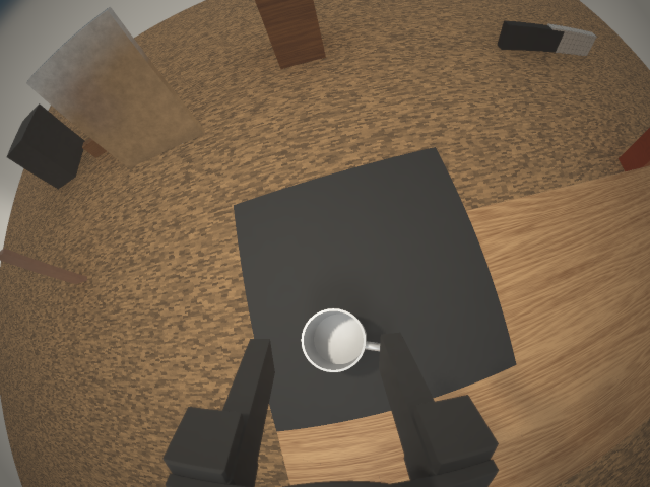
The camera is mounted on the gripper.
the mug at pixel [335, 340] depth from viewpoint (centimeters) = 43.2
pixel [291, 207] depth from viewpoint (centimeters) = 51.9
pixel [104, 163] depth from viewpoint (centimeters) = 198.4
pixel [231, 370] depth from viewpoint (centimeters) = 129.3
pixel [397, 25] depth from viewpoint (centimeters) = 189.9
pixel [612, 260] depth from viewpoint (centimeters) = 37.8
